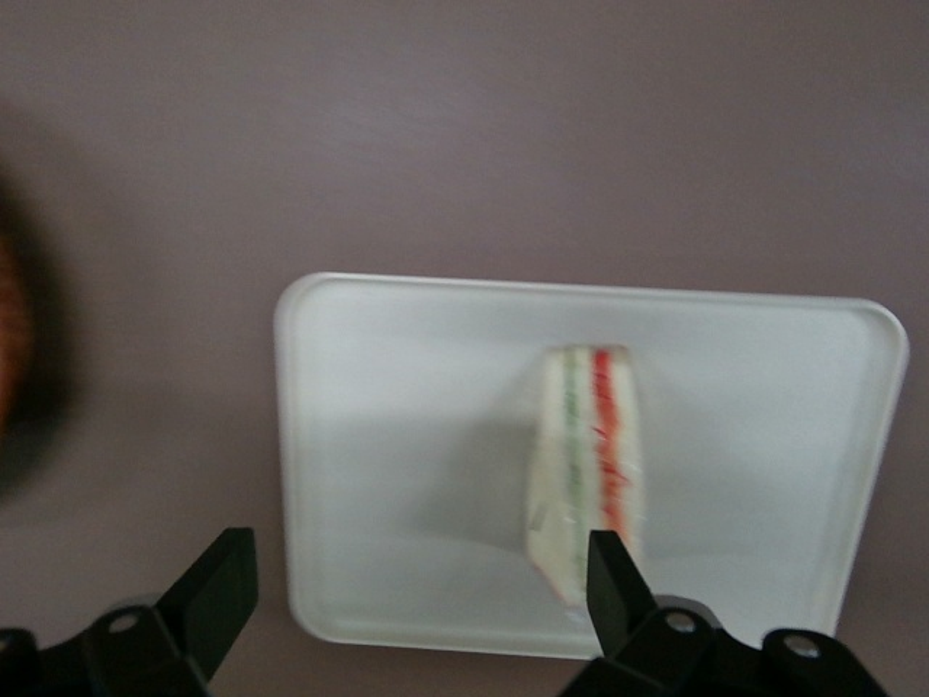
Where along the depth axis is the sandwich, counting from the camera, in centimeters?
30.8
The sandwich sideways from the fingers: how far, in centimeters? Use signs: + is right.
7.8
